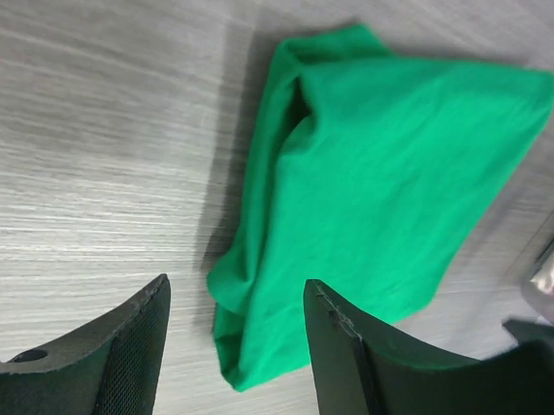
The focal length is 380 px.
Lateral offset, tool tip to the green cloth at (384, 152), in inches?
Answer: right by 3.1
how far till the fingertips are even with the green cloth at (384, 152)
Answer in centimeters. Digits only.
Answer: 8.3
